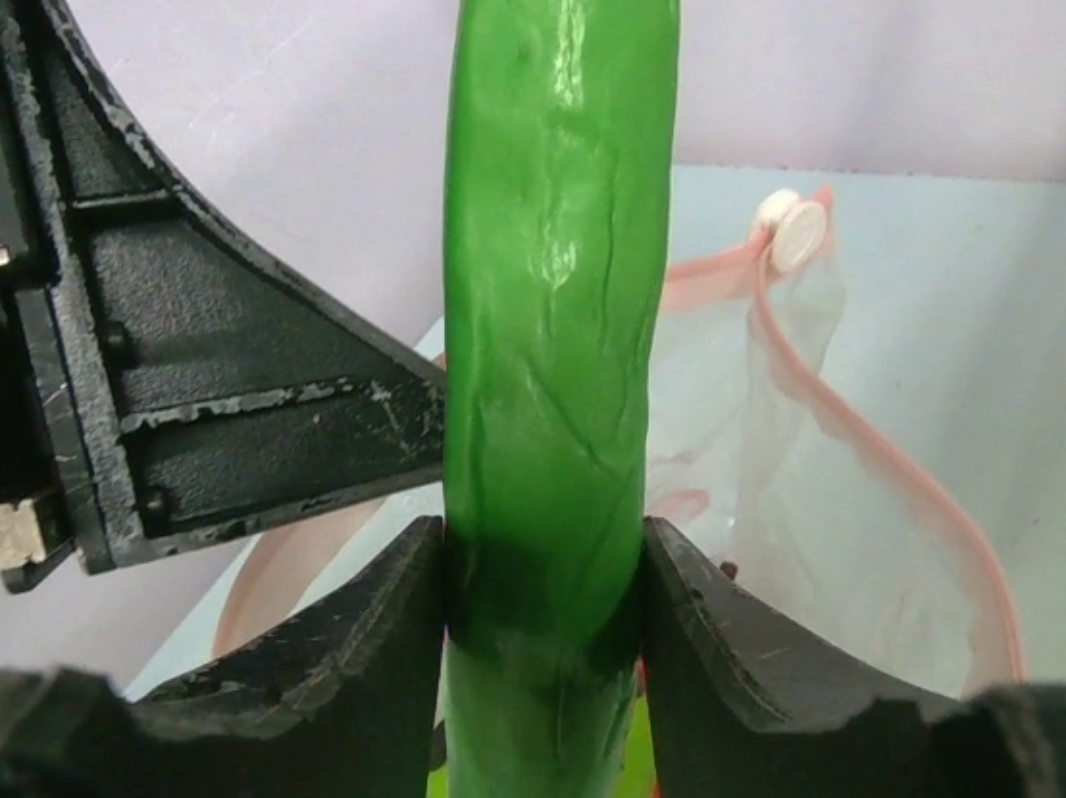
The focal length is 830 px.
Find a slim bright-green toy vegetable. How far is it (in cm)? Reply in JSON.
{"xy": [570, 41], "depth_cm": 10.1}
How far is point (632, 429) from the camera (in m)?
0.118
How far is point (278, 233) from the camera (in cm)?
63.9
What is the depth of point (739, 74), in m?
0.661
